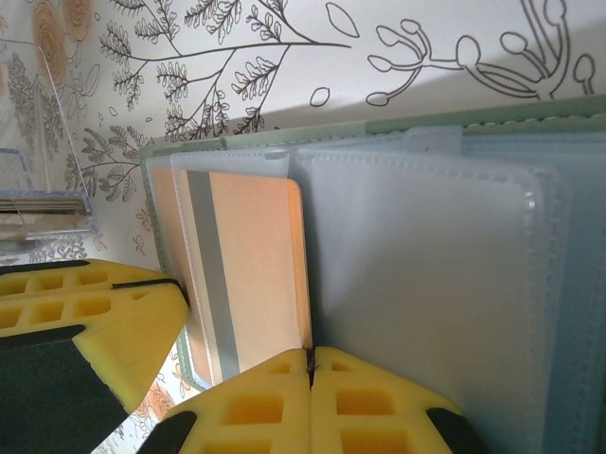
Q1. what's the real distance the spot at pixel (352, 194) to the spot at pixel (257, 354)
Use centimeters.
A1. 6.2

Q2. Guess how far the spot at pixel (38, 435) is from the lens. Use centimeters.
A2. 10.5

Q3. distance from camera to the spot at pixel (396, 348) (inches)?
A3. 3.1

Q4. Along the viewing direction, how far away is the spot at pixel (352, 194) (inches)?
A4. 3.1

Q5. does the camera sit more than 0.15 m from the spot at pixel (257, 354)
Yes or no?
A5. No.

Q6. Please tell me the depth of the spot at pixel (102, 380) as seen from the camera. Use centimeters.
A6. 11.0

